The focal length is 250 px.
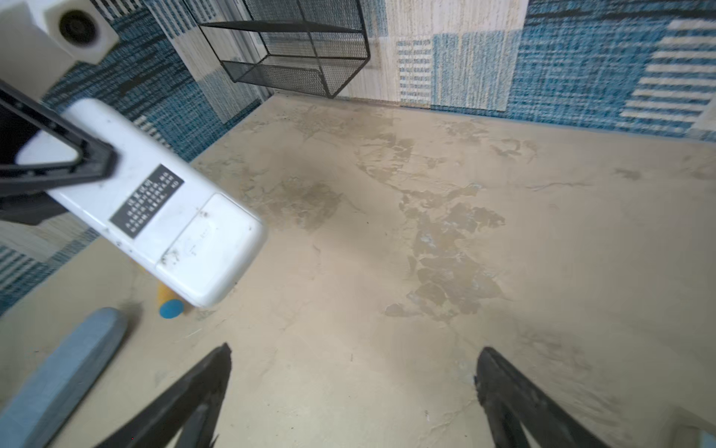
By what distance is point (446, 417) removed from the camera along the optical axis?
0.667 feet

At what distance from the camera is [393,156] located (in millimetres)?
413

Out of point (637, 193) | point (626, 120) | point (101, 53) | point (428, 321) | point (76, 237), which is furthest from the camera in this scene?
point (76, 237)

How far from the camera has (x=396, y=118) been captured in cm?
47.6

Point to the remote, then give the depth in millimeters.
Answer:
[155,209], 134 millimeters

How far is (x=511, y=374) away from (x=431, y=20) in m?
0.48

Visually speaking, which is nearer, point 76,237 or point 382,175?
point 382,175

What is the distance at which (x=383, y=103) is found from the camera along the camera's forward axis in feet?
1.81

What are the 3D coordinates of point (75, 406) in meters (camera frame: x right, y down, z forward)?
(-0.314, 0.195, 0.284)

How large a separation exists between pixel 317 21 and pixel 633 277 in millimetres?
608

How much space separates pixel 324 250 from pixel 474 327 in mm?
190

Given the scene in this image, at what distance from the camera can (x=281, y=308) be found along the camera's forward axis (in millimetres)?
298

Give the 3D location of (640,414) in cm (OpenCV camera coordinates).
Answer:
(20.3, 12.8, 17.9)

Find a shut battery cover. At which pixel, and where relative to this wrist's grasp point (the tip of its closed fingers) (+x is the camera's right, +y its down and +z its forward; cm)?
(211, 236), offset (-7.5, -4.3, 4.0)

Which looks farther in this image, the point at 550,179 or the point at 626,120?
the point at 626,120

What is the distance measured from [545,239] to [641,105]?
242 mm

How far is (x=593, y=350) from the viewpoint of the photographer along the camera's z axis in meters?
0.21

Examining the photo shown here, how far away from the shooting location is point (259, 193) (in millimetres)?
444

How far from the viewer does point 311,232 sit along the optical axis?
1.175 feet
